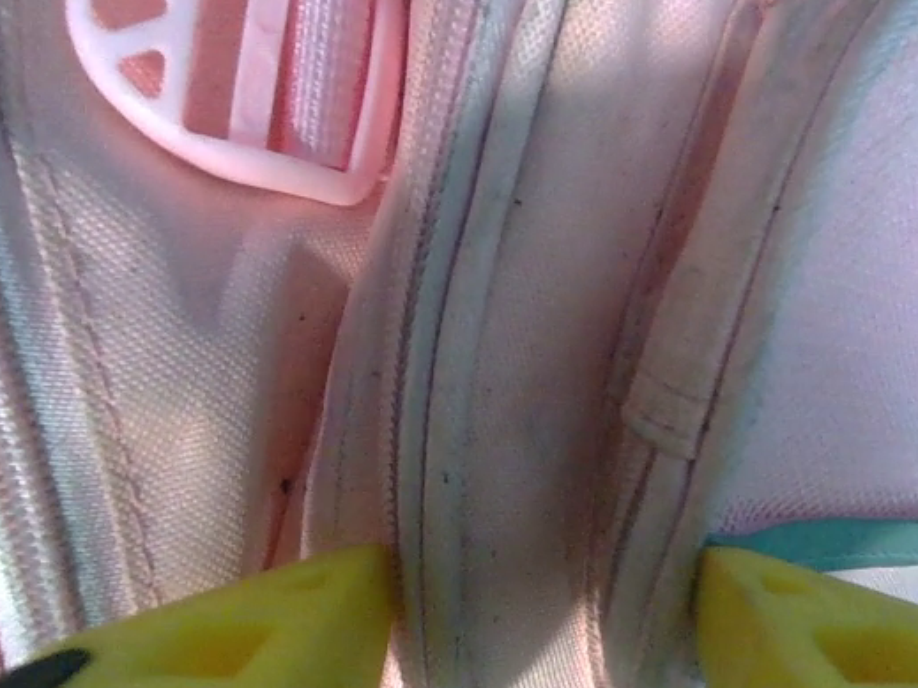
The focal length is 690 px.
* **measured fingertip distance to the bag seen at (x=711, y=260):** 4.9 centimeters
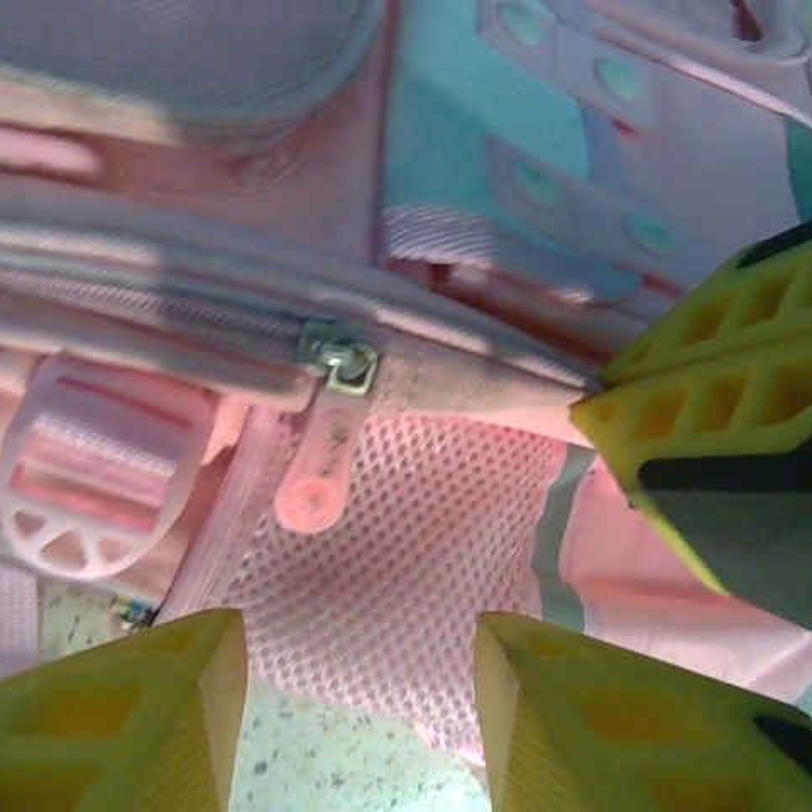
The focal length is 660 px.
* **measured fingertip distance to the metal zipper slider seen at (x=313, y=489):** 3.5 centimeters
